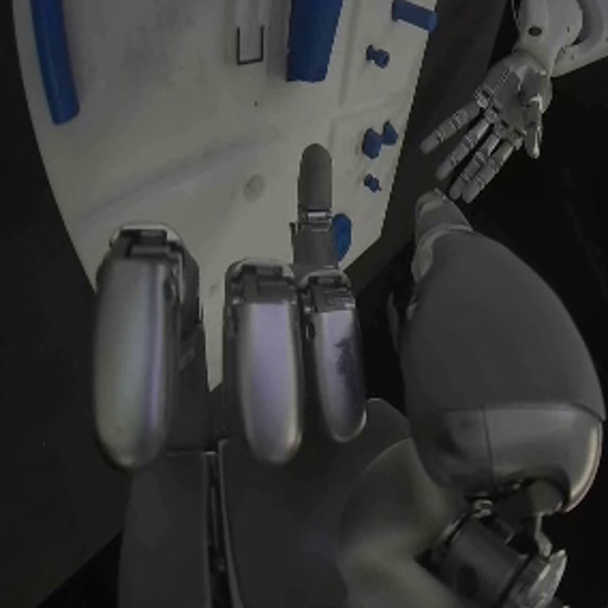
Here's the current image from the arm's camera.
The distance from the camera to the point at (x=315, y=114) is 22 centimeters.
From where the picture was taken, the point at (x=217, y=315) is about 25 centimeters away.
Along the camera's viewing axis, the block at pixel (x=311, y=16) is 13 centimeters out.
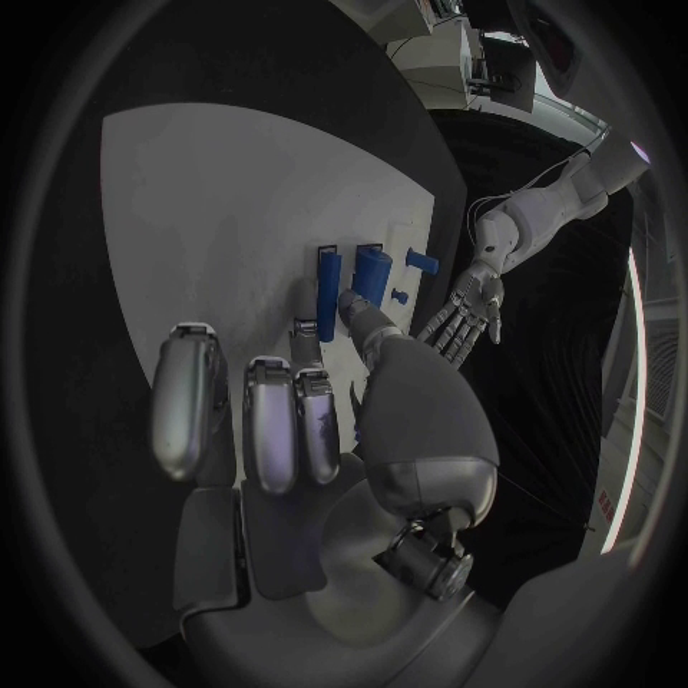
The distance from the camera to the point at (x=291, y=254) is 13 centimeters.
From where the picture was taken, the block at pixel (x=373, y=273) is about 15 centimeters away.
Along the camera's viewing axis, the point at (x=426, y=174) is 25 centimeters out.
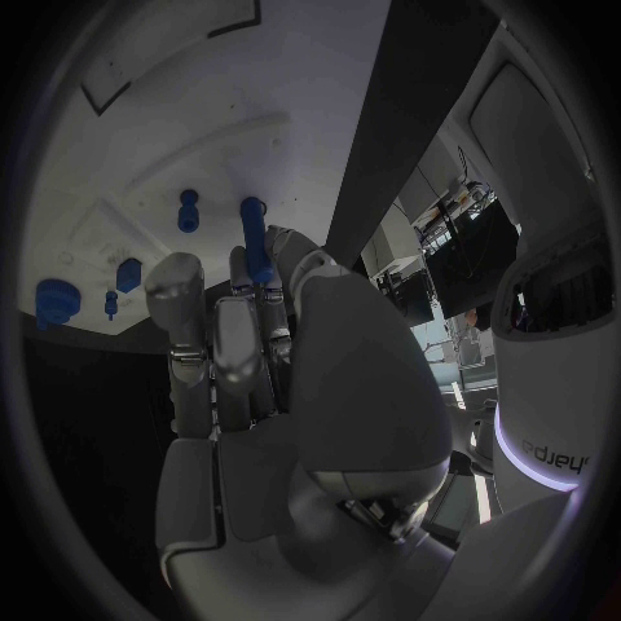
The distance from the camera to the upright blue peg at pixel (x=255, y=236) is 12 centimeters.
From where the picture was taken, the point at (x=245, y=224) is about 11 centimeters away.
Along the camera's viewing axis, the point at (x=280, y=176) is 11 centimeters out.
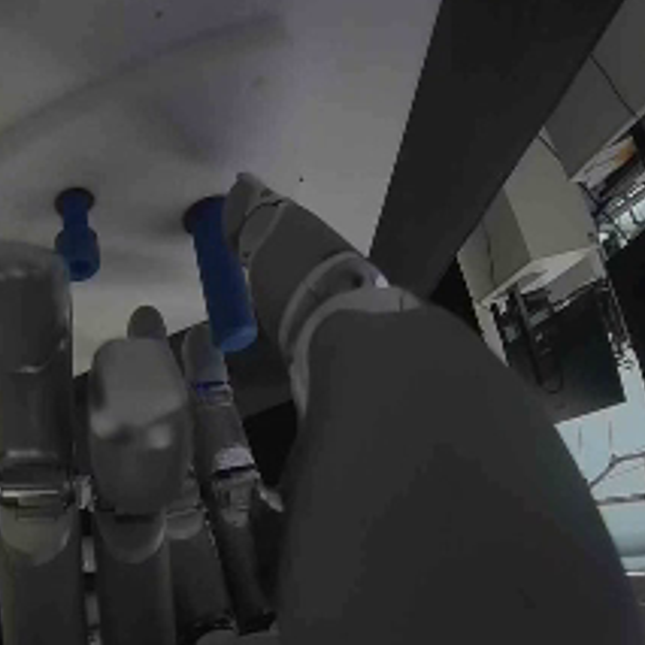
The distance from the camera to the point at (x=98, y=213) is 12 centimeters.
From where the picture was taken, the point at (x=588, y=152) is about 87 centimeters away.
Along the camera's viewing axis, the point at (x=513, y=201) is 139 centimeters out.
